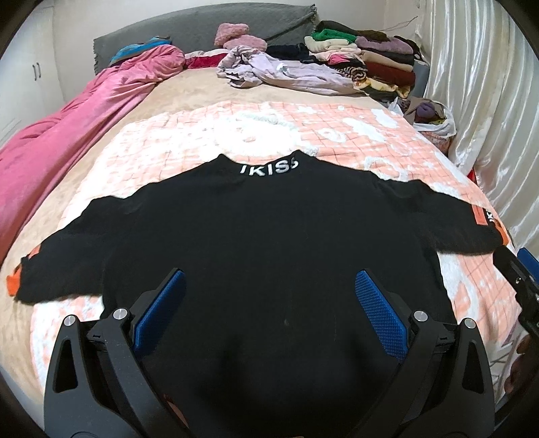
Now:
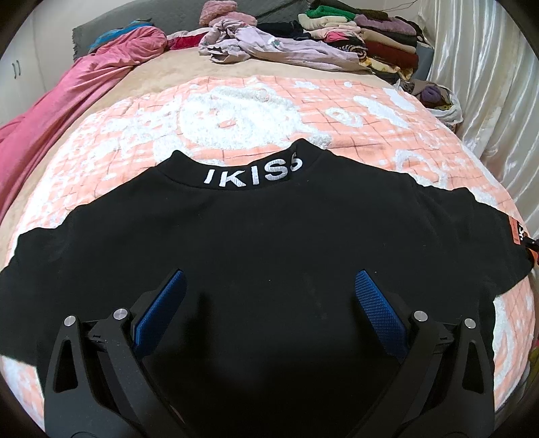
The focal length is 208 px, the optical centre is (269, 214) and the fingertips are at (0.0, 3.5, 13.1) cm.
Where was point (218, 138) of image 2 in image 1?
[245, 148]
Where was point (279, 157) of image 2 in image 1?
[284, 159]
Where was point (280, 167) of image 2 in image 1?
[285, 165]
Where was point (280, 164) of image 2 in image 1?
[284, 163]
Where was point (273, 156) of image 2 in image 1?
[280, 159]
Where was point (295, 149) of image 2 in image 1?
[293, 155]
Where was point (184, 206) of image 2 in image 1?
[229, 184]
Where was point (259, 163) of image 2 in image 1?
[272, 163]
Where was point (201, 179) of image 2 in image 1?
[238, 170]
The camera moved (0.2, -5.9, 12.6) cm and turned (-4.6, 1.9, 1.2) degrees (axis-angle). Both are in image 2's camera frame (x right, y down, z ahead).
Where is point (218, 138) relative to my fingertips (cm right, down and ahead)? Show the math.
Same point in image 1: (245, 148)
Lens distortion: too large to triangulate
Depth: about 24.2 cm
Right of the camera: about -6.3 cm
Down from the camera: about -9.5 cm
Offset = (right, down, depth) - fingertips = (-6.3, -9.5, 24.2) - (0.0, 3.5, 13.1) = (-6.3, -13.0, 11.1) cm
Between the fingers? no
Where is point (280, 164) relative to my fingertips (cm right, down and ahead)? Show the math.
Same point in image 1: (284, 163)
Lens distortion: small
Corrected for the turn = (284, 163) rotated by (4.6, -1.9, -1.2) degrees = (276, 145)
Shift in y = 145 - 164 = -19 px
Pixels from centre = 145 - 214 = -69 px
Depth = (focal length * move down - pixels from centre * move ahead) / shift = (208 * (-5.9) - (-69) * 12.6) / (-19) = (-1227.2 - (-869.4)) / (-19) = -357.8 / (-19) = 18.8 cm
Right of the camera = (x - centre x) * depth / focal length = (280 - 269) * 18.8 / 208 = 1.0 cm
Down from the camera = (y - centre y) * depth / focal length = (164 - 214) * 18.8 / 208 = -4.5 cm
Offset = (right, down, depth) - fingertips = (1.0, -4.5, 18.8) - (0.0, 3.5, 13.1) = (1.0, -8.0, 5.7) cm
Between the fingers? no
